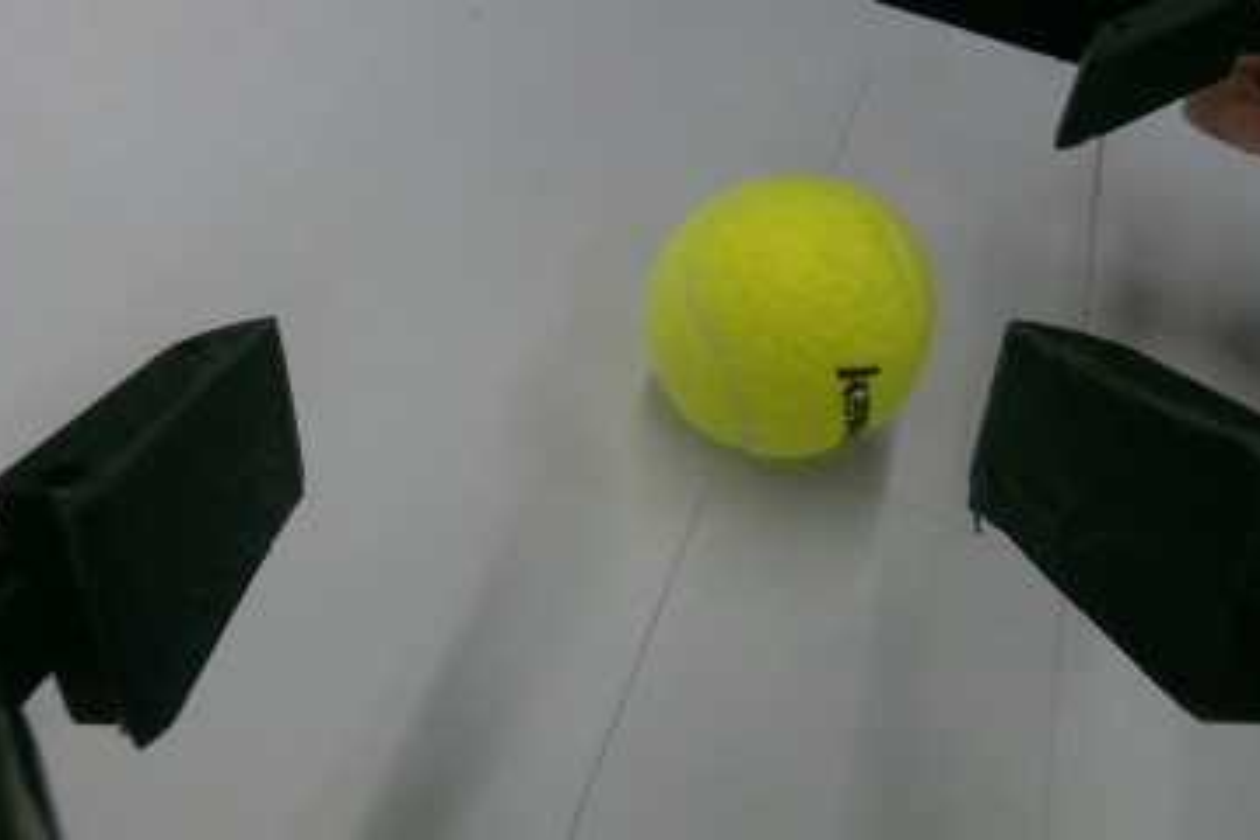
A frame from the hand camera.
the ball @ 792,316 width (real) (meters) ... 0.06
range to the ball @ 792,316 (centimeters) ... 15
